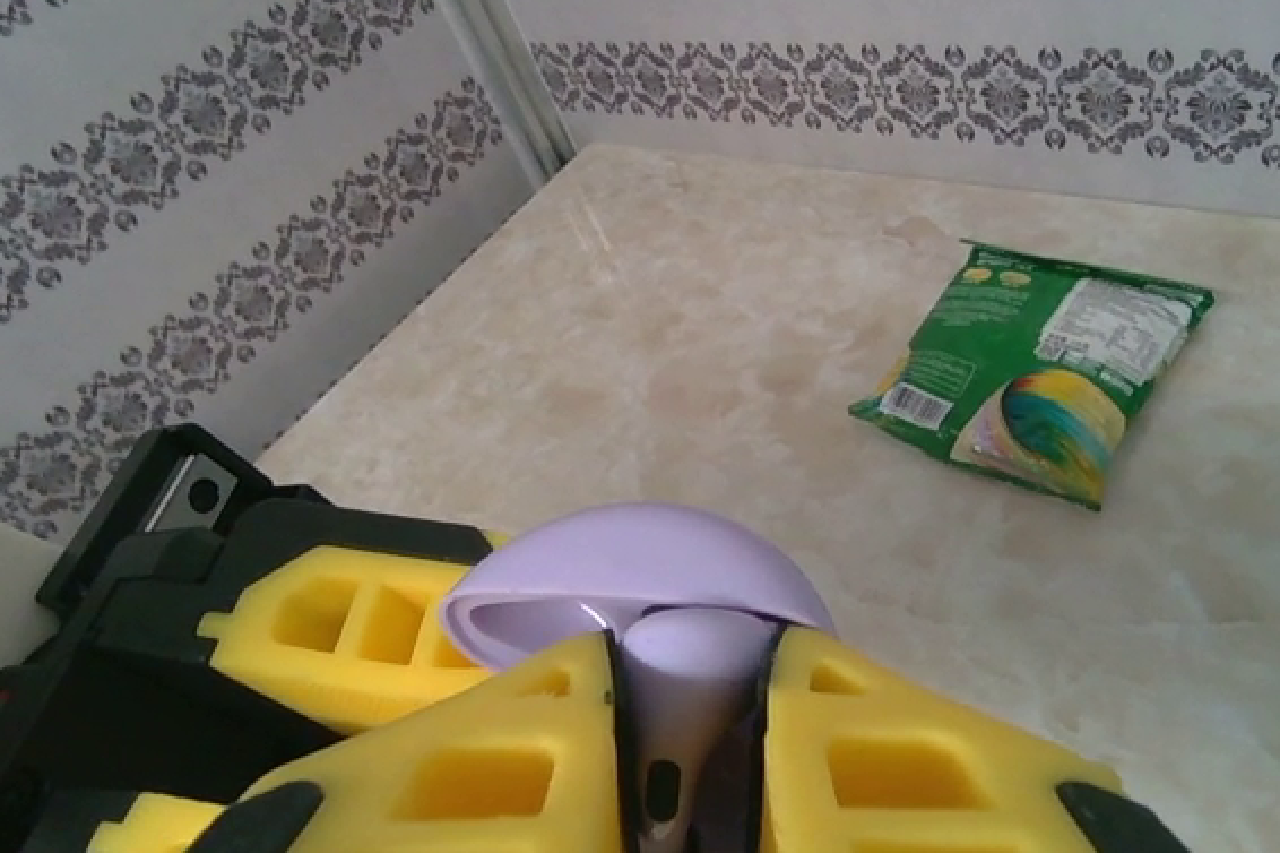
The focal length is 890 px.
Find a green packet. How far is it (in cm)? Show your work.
Position in the image: (1027, 374)
Edge pixels: (939, 301), (1137, 411)
Apparent size = √((1137 − 939)² + (411 − 301)²) = 227 px
Actual size ≈ 12.3 cm
Depth = focal length × actual size / apparent size = 890 × 12.3 / 227 = 48.2 cm
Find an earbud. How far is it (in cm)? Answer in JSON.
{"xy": [690, 659], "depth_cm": 8.3}
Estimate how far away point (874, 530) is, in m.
0.449
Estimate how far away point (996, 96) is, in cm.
56.0
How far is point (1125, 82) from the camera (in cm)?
50.6
